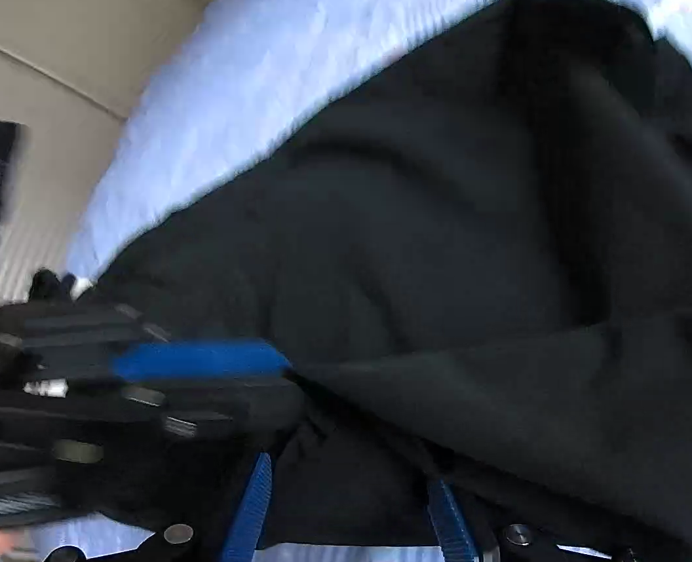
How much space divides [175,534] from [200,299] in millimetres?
205

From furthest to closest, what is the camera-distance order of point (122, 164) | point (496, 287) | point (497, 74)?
point (122, 164) → point (497, 74) → point (496, 287)

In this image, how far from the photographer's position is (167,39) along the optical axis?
147.3cm

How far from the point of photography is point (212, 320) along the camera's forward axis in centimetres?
24.7

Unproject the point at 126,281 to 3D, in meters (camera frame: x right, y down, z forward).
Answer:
(-0.190, -0.005, 0.316)

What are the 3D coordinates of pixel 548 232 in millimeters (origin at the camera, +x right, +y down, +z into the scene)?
(83, -23, 153)

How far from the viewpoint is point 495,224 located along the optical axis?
0.168m

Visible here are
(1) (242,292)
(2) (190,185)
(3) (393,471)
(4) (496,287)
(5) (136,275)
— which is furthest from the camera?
(2) (190,185)

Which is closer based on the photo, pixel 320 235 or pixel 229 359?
pixel 229 359

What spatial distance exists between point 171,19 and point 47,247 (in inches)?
46.27

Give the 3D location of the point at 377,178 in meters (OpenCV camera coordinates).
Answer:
(0.017, -0.055, 0.213)

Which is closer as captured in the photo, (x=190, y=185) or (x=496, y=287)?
(x=496, y=287)

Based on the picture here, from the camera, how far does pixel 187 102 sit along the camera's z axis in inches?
22.06

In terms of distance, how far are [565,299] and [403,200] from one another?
0.305 feet

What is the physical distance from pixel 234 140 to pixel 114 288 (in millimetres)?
175

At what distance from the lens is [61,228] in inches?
46.61

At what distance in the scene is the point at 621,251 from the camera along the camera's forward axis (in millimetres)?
121

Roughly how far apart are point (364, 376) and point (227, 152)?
30.3 cm

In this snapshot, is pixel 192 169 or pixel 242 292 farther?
pixel 192 169

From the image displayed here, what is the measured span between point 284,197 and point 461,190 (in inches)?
4.54

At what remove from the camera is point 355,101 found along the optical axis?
243 millimetres

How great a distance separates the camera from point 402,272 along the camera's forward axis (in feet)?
0.598

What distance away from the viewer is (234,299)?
0.806 ft
